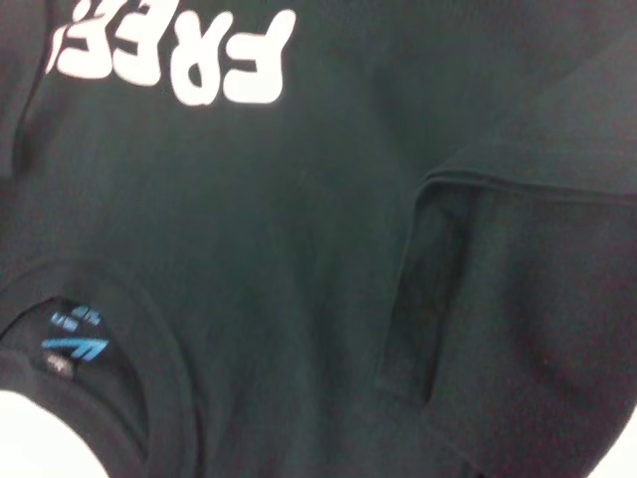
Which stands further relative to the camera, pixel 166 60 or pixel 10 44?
pixel 10 44

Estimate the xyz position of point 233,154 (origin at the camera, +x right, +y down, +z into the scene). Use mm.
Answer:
(-46, -43, 301)

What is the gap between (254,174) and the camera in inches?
11.60

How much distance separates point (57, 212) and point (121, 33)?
0.11m

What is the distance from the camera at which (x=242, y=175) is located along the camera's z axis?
29.7 centimetres

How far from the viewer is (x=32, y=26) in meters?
0.39

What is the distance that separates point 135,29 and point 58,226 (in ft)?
0.39

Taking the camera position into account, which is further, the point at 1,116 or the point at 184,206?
the point at 1,116

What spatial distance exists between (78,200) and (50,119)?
0.06 m

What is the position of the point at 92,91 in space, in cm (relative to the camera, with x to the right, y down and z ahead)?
(-13.5, -8.7, 35.3)

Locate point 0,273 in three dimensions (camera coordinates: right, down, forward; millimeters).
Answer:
(-188, 19, 353)

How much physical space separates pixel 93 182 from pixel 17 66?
4.74 inches

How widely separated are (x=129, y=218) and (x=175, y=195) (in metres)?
0.03

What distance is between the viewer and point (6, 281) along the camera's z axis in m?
0.35

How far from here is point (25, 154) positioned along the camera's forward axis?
1.207 ft

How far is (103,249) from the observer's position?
0.32 meters

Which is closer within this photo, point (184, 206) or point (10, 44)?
point (184, 206)

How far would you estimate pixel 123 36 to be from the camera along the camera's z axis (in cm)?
34.9

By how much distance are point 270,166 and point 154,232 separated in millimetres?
74

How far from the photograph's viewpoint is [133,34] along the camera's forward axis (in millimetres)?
344

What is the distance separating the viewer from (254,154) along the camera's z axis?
296 mm
